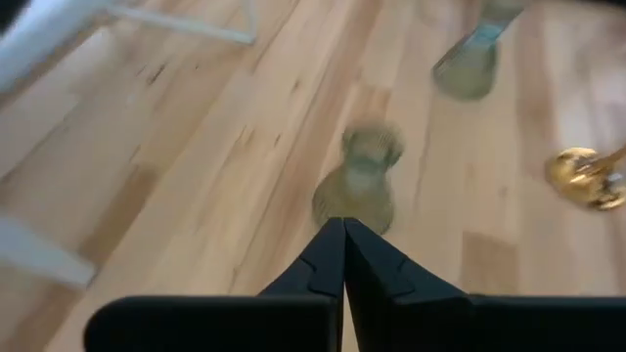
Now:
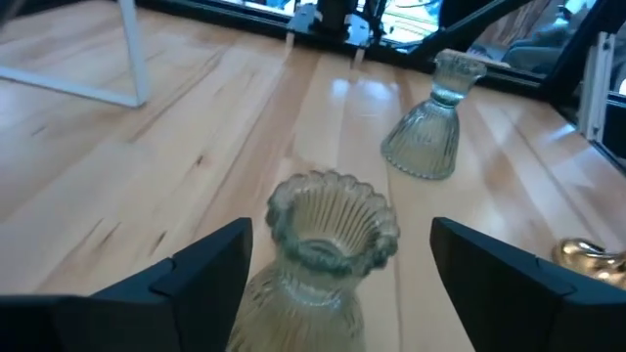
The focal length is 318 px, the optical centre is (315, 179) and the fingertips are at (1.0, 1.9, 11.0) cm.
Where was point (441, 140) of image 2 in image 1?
[479, 69]
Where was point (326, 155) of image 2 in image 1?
[386, 78]
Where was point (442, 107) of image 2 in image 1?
[484, 41]
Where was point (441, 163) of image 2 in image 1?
[478, 87]
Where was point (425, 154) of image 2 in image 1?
[465, 79]
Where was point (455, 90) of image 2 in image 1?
[497, 24]
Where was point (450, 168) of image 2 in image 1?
[485, 91]
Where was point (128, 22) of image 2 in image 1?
out of view
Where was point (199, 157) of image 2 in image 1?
[296, 83]
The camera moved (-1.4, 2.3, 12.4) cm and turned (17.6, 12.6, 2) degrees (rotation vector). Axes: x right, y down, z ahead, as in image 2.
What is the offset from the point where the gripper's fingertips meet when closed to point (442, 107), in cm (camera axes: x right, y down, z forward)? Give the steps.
In image 1: (484, 41)
Lens distortion: small
Without the rotation = (484, 41) rotated by (-17.6, -12.6, -2) degrees = (391, 149)
Disparity in x = 391 - 442 = -51 px
Pixels from centre = 391 - 315 = 76 px
Depth = (focal length × move right - pixels from centre × move ahead) / disparity = (318 × (-1.4) - 76 × 12.4) / (-51) = (-445.2 - 942.4) / (-51) = -1387.6 / (-51) = 27.2 cm
Right of the camera = (x - centre x) × depth / focal length = (442 - 315) × 27.2 / 318 = 10.9 cm
Down from the camera = (y - centre y) × depth / focal length = (107 - 179) × 27.2 / 318 = -6.2 cm
From the fingertips = (right, down, depth) - fingertips = (10.9, -6.2, 27.2) - (1.0, 1.9, 11.0) = (9.9, -8.1, 16.2) cm
Would the fingertips close on that exact spot? no
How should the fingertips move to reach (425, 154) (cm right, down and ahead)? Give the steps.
In image 1: (465, 79)
Lens distortion: small
Without the rotation = (465, 79) rotated by (-17.6, -12.6, -2) degrees = (380, 180)
Disparity in x = 380 - 425 = -45 px
Pixels from centre = 380 - 315 = 65 px
Depth = (focal length × move right - pixels from centre × move ahead) / disparity = (318 × (-1.4) - 65 × 12.4) / (-45) = (-445.2 - 806) / (-45) = -1251.2 / (-45) = 27.8 cm
Right of the camera = (x - centre x) × depth / focal length = (425 - 315) × 27.8 / 318 = 9.6 cm
Down from the camera = (y - centre y) × depth / focal length = (154 - 179) × 27.8 / 318 = -2.2 cm
From the fingertips = (right, down, depth) - fingertips = (9.6, -2.2, 27.8) - (1.0, 1.9, 11.0) = (8.6, -4.1, 16.8) cm
Would the fingertips close on that exact spot? no
